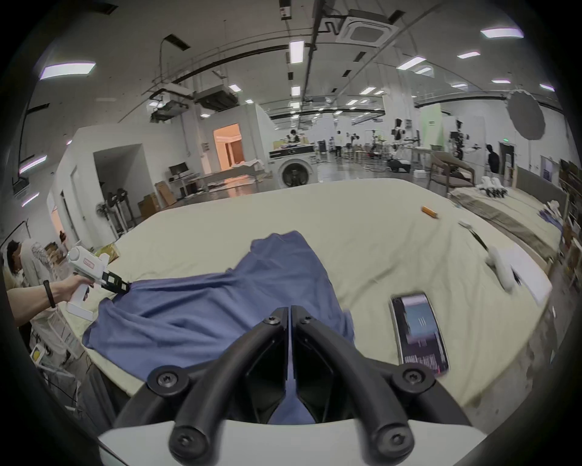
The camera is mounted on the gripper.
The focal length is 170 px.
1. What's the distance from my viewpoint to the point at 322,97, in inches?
Approx. 256.5 in
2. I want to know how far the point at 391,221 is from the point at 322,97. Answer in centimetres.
Approx. 891.7 cm
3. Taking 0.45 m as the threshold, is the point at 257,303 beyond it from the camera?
No
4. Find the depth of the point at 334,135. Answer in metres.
Approx. 6.942 m
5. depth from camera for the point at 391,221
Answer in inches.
Approx. 19.5 in
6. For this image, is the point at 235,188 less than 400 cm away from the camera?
No
